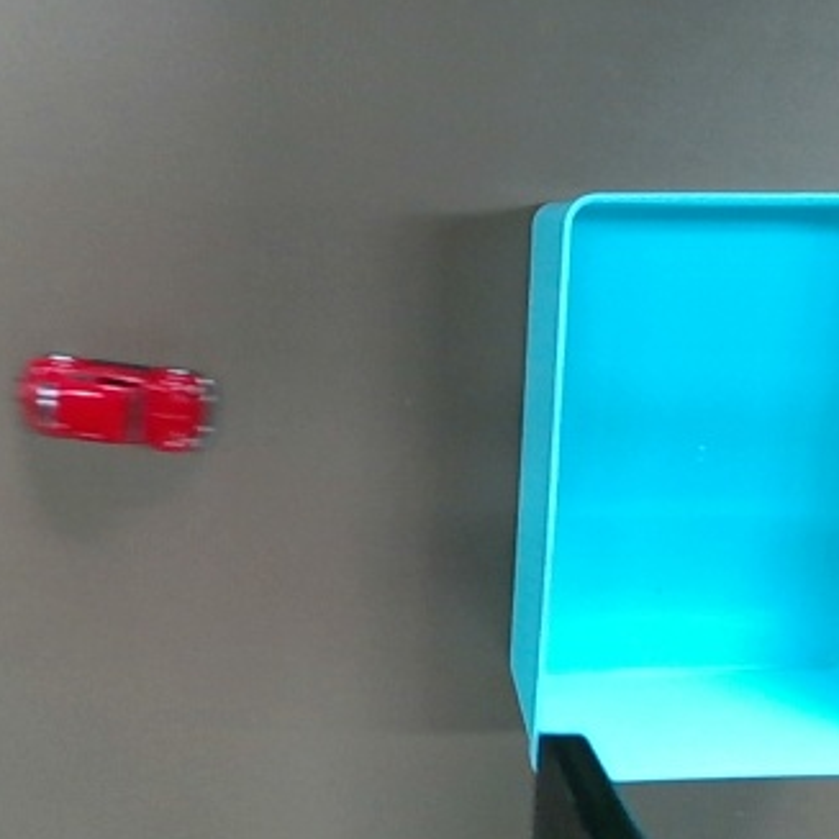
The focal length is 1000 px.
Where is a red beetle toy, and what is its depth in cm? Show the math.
Location: (88, 401)
Edges: (18, 390), (211, 415)
Apparent size = sqrt((211 - 18)^2 + (415 - 390)^2) = 195 px
Physical size ≈ 11.4 cm
Distance = focal length * physical size / apparent size = 1000 * 11.4 / 195 = 58.5 cm
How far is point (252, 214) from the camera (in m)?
0.562
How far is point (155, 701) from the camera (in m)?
0.630
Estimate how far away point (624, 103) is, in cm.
55.3
